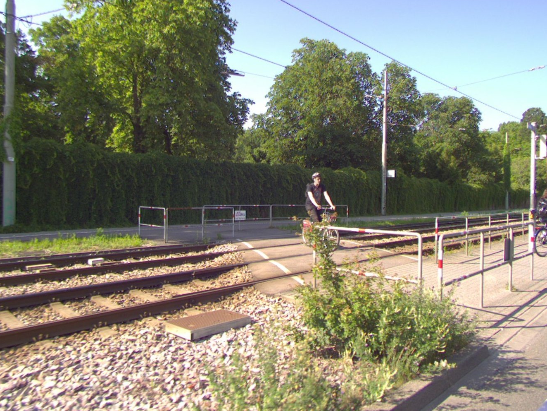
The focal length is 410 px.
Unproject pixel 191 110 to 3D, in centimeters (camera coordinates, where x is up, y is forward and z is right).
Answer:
(455, 2004, -409)

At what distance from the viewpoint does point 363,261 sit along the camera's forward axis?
9.07 m

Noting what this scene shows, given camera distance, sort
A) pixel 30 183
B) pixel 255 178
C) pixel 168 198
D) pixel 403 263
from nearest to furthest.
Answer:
pixel 403 263 < pixel 30 183 < pixel 168 198 < pixel 255 178

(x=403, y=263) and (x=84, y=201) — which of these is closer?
(x=403, y=263)

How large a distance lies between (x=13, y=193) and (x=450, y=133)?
48.8 m

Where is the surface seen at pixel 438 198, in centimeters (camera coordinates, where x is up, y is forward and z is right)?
(66, 4065, 1541)

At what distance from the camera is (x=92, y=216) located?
1519cm

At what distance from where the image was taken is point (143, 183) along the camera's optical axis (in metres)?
16.8

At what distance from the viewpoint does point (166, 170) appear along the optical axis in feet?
57.4

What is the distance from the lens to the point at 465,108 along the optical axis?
5235 cm

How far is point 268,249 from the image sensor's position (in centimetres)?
1061

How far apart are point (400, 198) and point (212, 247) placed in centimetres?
2555

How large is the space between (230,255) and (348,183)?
19982mm

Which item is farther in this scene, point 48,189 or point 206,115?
point 206,115

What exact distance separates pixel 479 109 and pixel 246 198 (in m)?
43.2

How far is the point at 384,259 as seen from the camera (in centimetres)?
944

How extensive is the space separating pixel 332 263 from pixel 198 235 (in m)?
6.51

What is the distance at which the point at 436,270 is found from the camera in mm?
8398

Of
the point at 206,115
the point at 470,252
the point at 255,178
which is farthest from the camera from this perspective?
the point at 255,178

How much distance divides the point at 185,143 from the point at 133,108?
12.6ft

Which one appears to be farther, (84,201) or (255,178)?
(255,178)

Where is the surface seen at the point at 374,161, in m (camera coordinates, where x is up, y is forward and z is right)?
(4.27, 42.08, 9.95)

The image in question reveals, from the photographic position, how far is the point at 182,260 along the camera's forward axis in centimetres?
925
